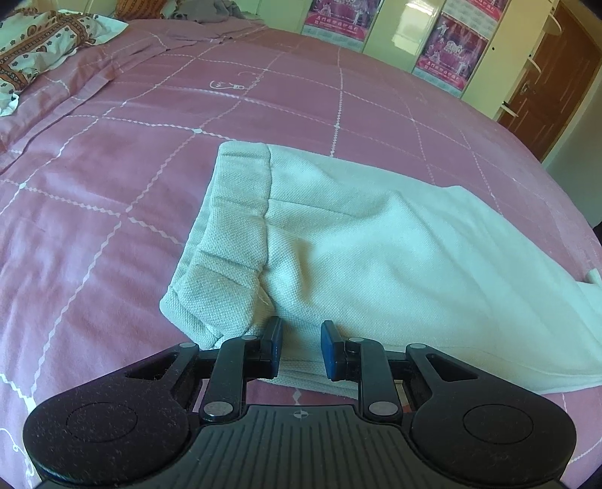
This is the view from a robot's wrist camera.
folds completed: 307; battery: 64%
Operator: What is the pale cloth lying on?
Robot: The pale cloth is lying on a bed with a purplish-pink cover.
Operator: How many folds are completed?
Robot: 307 folds have been completed.
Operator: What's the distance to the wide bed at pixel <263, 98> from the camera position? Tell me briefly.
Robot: Looks like 0.390 m.
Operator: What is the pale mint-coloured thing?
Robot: A piece of fabric or clothing
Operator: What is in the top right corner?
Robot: A brown door is in the top right corner.
